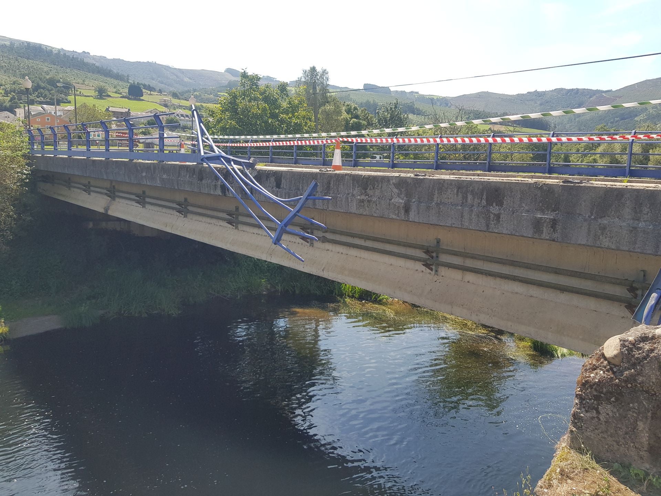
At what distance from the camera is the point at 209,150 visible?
1528 cm

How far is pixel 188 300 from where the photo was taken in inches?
771

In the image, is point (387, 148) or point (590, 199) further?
point (387, 148)

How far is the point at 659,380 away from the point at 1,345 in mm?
16854

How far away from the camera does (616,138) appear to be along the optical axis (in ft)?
23.1

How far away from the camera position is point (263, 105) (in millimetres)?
33094

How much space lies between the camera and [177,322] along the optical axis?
57.6 ft

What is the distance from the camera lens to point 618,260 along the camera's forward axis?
214 inches

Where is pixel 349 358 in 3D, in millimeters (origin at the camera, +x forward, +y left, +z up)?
(13977, -545, -3103)

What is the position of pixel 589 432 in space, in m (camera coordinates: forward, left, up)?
(4.57, -2.37, -1.69)

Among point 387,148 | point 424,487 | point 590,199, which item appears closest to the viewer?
point 590,199

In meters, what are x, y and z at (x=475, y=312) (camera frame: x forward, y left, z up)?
(6.72, -1.95, -0.87)

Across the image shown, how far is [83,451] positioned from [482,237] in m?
8.42

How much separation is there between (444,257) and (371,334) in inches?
359

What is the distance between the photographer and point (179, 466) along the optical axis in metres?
9.11

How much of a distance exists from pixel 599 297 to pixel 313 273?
4.71 metres

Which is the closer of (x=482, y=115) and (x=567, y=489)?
(x=567, y=489)

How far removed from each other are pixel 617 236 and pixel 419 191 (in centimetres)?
253

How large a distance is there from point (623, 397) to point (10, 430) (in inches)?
447

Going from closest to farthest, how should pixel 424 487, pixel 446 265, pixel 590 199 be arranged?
pixel 590 199 < pixel 446 265 < pixel 424 487

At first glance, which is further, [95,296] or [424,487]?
[95,296]

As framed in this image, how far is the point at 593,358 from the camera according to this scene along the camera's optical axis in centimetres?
462

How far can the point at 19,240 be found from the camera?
1922cm
